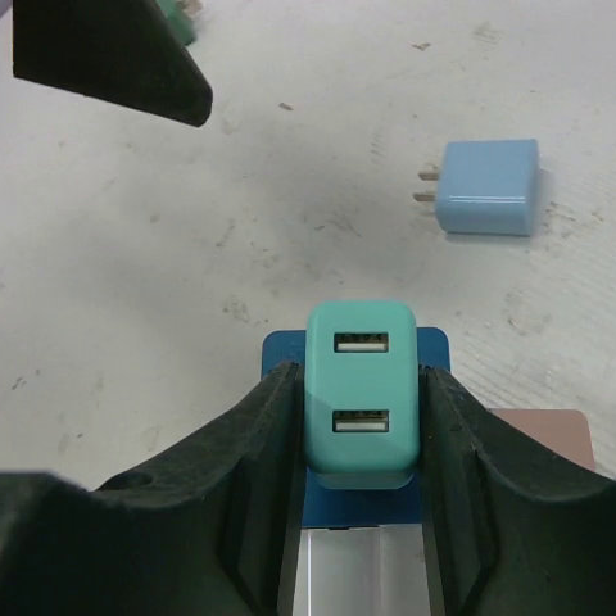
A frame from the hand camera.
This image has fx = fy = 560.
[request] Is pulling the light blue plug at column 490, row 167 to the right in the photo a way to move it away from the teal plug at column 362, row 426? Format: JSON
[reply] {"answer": "yes"}
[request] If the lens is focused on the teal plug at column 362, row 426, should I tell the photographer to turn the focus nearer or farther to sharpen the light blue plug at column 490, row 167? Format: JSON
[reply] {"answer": "farther"}
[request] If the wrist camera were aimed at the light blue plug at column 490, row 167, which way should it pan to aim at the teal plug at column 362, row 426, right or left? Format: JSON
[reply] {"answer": "left"}
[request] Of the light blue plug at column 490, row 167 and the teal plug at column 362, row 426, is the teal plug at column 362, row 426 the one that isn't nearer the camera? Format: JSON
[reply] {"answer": "no"}
